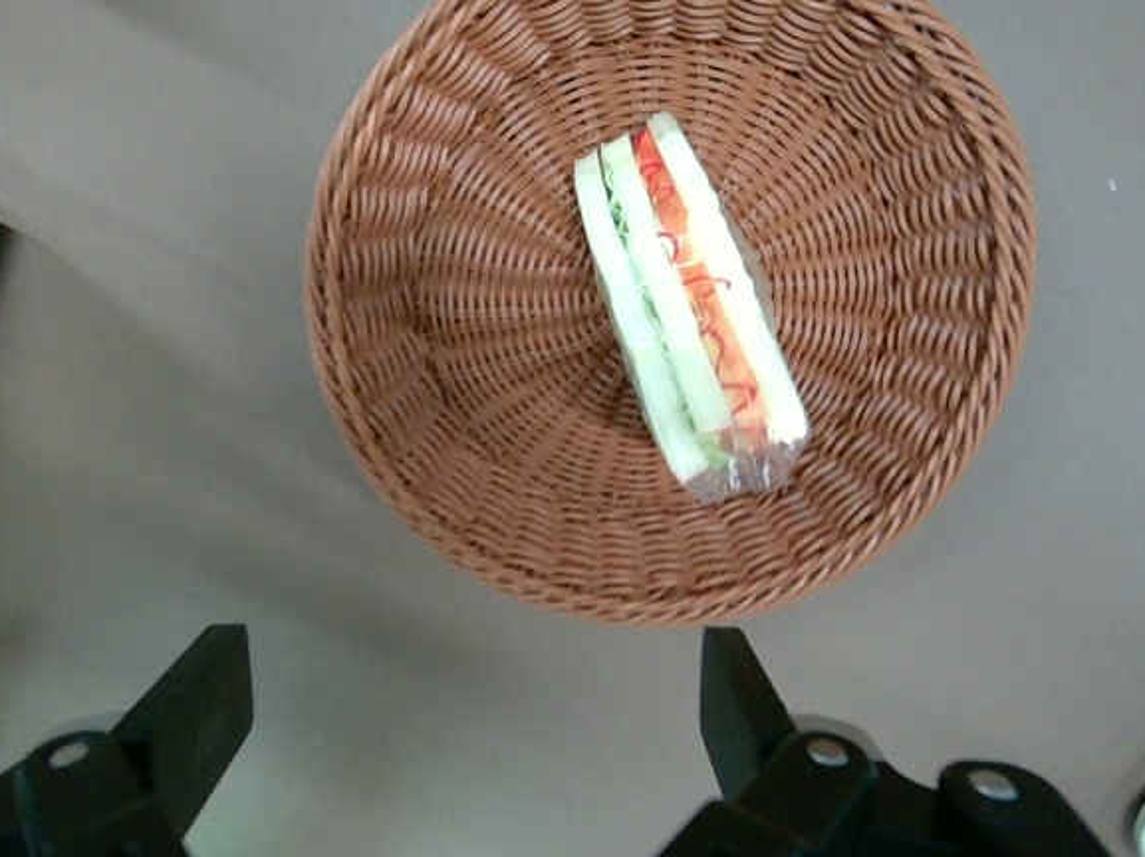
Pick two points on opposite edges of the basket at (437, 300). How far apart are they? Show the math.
Real size ≈ 28.9 cm
Edges: (362, 462), (981, 68)
Size in pixels = √((981 - 362)² + (462 - 68)²) = 734 px
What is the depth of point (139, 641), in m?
0.433
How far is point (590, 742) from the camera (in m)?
0.441
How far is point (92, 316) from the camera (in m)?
0.379
